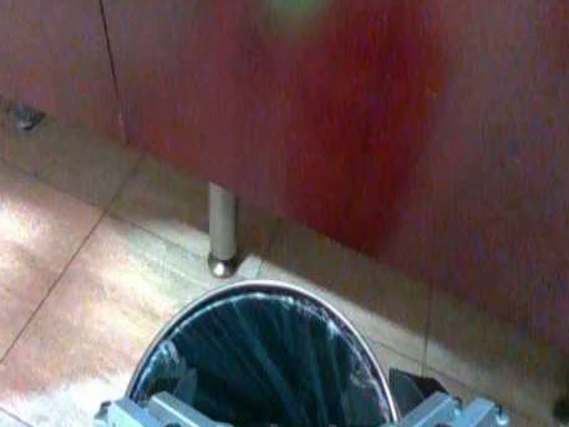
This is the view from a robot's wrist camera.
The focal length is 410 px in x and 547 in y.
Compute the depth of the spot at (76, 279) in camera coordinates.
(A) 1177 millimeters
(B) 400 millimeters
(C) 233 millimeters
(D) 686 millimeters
D
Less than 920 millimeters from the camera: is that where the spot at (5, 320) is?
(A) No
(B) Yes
B
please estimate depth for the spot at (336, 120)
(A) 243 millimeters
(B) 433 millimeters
B
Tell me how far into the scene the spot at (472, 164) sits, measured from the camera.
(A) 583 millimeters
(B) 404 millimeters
B
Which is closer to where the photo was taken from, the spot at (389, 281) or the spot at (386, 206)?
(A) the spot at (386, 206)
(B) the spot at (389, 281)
A
